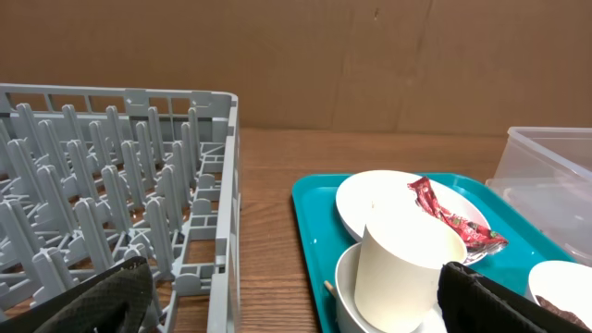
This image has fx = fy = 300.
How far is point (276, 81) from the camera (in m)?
0.568
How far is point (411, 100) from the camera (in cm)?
61.8
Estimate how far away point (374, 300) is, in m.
0.234
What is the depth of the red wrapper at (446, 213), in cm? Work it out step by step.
True size ≈ 12.9 cm
Edge pixels: (409, 184), (496, 252)
Size in pixels = √((496 - 409)² + (252 - 184)²) = 110 px
Depth = focal length × true size / size in pixels = 300 × 12.9 / 110 = 35.2 cm
